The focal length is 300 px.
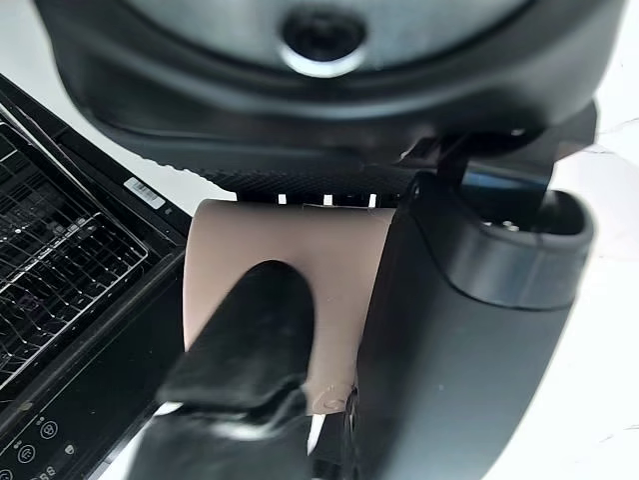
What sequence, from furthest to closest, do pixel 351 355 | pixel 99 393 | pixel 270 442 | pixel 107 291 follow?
pixel 107 291 → pixel 99 393 → pixel 351 355 → pixel 270 442

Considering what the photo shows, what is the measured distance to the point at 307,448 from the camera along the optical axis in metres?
0.071

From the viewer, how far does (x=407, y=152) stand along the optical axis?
6.0 centimetres

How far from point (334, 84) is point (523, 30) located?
0.027 m

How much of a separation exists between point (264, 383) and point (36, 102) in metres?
0.569

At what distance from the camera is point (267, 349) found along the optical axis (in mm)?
74

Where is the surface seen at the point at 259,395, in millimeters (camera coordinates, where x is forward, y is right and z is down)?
(69, -17, 33)

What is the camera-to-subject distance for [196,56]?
4.6 centimetres

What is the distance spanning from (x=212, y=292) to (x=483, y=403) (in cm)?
7.6

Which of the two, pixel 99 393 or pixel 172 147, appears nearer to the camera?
pixel 172 147

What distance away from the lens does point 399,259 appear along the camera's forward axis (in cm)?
6.7

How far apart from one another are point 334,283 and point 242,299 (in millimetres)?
27

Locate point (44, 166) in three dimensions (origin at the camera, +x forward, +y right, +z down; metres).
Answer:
(0.393, -0.382, -0.112)

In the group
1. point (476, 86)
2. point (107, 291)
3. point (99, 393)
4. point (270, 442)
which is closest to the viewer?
point (476, 86)

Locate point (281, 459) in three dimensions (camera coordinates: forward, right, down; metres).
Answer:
(0.065, -0.012, 0.045)

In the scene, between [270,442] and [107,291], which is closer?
[270,442]

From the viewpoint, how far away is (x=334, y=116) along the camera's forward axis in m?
0.050

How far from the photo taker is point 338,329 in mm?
90

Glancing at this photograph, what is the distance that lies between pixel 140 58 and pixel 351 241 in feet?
0.211

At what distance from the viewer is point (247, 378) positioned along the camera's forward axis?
0.069 m

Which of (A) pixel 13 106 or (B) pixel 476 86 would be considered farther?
(A) pixel 13 106

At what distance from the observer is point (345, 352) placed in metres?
0.091

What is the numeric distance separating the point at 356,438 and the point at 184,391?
0.166 ft
